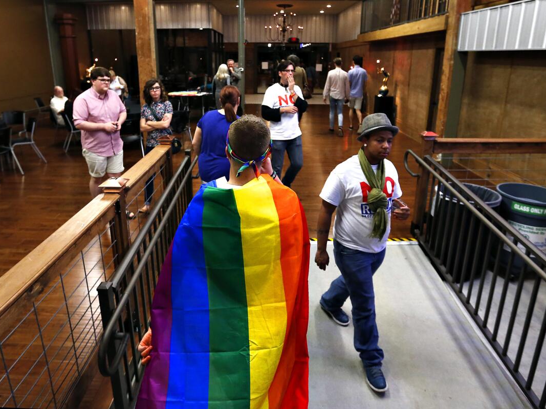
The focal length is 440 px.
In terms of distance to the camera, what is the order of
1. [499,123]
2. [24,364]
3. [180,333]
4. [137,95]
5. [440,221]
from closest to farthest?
[180,333] → [24,364] → [440,221] → [499,123] → [137,95]

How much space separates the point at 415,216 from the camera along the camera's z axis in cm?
420

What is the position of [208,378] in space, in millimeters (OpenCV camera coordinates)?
(-238, 642, 1615)

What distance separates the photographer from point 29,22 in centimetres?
1279

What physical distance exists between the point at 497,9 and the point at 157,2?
1102cm

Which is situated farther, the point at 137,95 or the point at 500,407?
the point at 137,95

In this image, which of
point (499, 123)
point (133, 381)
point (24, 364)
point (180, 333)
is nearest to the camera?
point (180, 333)

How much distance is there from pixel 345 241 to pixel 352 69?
865 cm

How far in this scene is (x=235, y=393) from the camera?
1.60m

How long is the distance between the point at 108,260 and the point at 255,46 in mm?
16232

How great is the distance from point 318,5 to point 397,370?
14.3m

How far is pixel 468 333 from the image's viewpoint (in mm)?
2916

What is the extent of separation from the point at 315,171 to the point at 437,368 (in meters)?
4.33

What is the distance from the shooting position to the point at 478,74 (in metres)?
6.69

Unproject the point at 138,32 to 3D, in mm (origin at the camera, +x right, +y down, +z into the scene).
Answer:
(-2067, -2644, 6716)

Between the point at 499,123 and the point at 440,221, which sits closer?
the point at 440,221

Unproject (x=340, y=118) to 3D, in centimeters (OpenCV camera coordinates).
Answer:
(146, -188, 958)

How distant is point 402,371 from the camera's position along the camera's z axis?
2.55 m

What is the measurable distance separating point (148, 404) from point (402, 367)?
1.56 metres

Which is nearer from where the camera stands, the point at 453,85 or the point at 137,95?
the point at 453,85

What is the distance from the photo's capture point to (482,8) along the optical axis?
6.17 m

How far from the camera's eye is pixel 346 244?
236 centimetres

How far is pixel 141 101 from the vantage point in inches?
263
